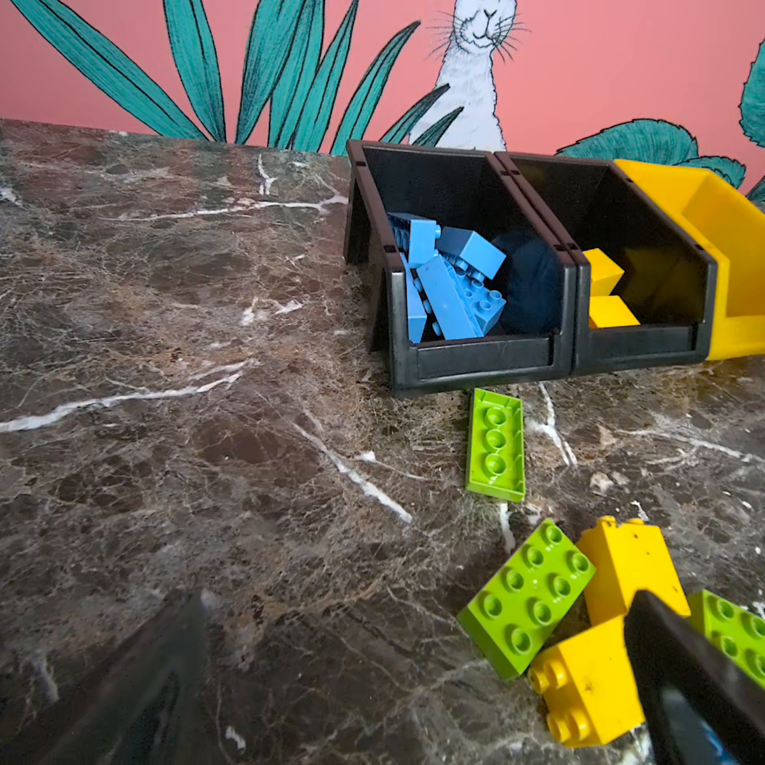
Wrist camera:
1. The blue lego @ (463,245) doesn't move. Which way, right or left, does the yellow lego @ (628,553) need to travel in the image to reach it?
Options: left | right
left
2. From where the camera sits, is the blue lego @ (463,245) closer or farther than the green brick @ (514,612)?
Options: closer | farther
farther
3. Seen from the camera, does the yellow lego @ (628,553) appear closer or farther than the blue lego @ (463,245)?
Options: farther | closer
closer
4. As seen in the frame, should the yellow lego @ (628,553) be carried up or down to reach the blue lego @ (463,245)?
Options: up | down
up
